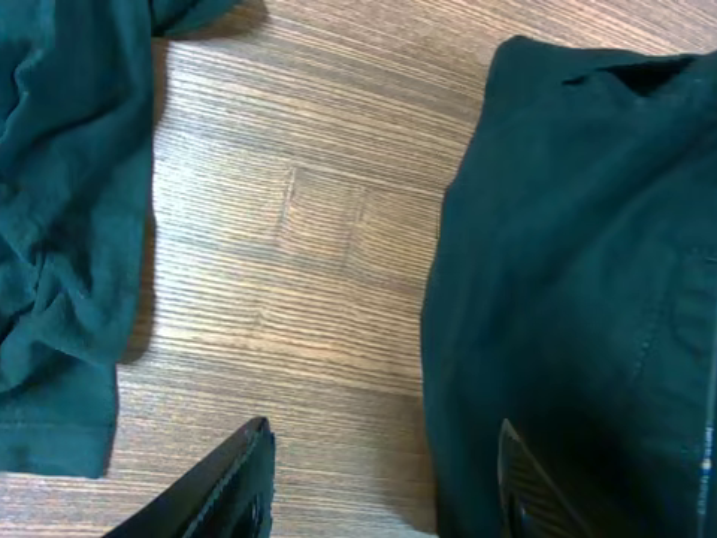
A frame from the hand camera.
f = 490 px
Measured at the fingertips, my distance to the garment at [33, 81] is 174mm.
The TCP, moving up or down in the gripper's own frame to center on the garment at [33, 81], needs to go 58mm up.
